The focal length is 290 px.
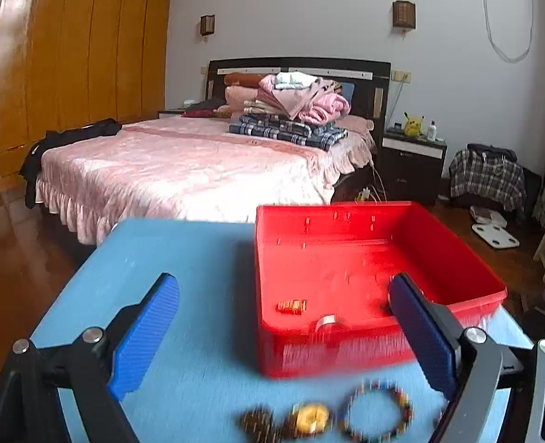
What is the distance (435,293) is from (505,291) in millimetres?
113

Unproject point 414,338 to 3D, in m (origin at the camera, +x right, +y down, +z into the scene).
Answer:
(0.048, 0.041, 0.085)

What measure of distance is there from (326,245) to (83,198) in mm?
965

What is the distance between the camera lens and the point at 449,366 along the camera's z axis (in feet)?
0.199

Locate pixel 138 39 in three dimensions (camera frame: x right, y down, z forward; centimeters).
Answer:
(-167.1, -218.1, 271.2)

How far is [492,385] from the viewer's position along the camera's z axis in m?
0.045

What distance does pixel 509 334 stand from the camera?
0.233m

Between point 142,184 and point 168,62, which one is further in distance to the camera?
point 168,62

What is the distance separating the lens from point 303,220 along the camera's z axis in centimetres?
40.5

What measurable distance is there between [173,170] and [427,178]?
1.720 m

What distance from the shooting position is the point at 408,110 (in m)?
2.075

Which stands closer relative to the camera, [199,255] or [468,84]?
[199,255]

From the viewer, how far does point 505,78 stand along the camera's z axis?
4.954 feet

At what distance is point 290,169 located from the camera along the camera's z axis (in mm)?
1092

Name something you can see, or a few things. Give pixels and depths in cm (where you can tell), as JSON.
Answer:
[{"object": "multicoloured bead bracelet", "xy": [377, 411]}, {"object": "blue table", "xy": [199, 269], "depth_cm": 36.5}]

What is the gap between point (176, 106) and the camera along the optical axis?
335.8cm

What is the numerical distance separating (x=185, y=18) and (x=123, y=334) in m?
3.893

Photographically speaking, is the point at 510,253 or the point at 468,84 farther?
the point at 468,84
